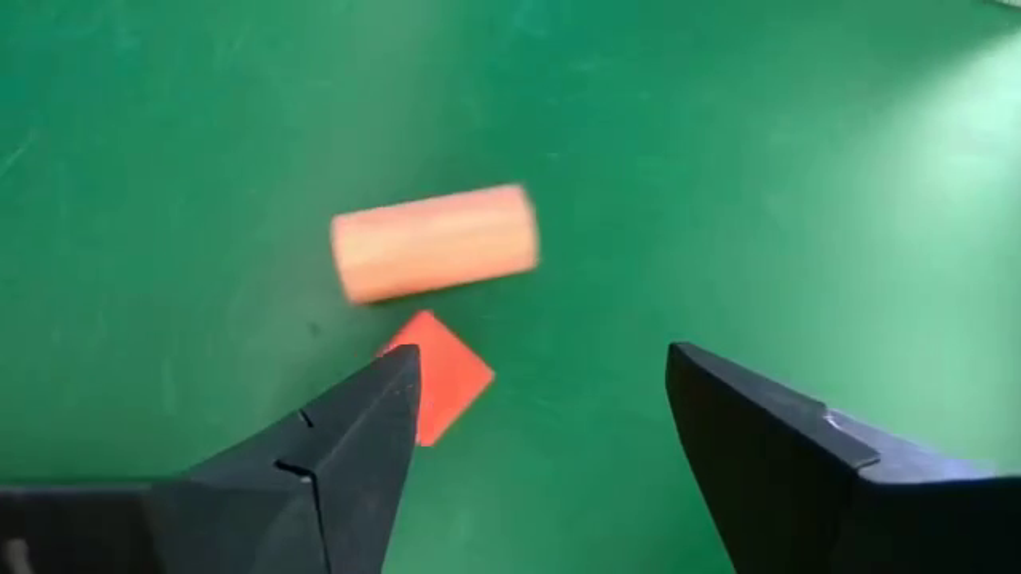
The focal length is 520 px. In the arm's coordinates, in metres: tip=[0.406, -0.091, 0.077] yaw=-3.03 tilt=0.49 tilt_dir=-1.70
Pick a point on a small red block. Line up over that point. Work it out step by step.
Small red block: at (437, 380)
Spot straight below the gripper: (506, 360)
Gap right in the picture ≈ -0.025 m
Gap up in the picture ≈ -0.006 m
Picture right, in the arm's axes = (cos(yaw), sin(yaw)) = (cos(-3.03), sin(-3.03)) = (-0.994, -0.111)
Picture up, in the arm's axes = (-sin(yaw), cos(yaw)) = (0.111, -0.994)
Move = gap right × picture right + gap up × picture up = -0.025 × (-0.994, -0.111) + (-0.006) × (0.111, -0.994) = (0.024, 0.009) m
Target = tip + move = (0.406, -0.091) + (0.024, 0.009) = (0.430, -0.082) m
Distance to move = √(0.024² + 0.009²) = 0.026 m
Already lined up (within 0.02 m)? 0.026 ≥ 0.02, so no
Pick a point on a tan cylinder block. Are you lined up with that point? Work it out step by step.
Tan cylinder block: at (433, 241)
Spot straight below the gripper: (506, 360)
Gap right in the picture ≈ -0.028 m
Gap up in the picture ≈ 0.038 m
Picture right, in the arm's axes = (cos(yaw), sin(yaw)) = (cos(-3.03), sin(-3.03)) = (-0.994, -0.111)
Picture up, in the arm's axes = (-sin(yaw), cos(yaw)) = (0.111, -0.994)
Move = gap right × picture right + gap up × picture up = -0.028 × (-0.994, -0.111) + 0.038 × (0.111, -0.994) = (0.032, -0.035) m
Target = tip + move = (0.406, -0.091) + (0.032, -0.035) = (0.438, -0.126) m
Distance to move = √(0.032² + (-0.035)²) = 0.047 m
Lined up (within 0.02 m)? 0.047 ≥ 0.02, so no
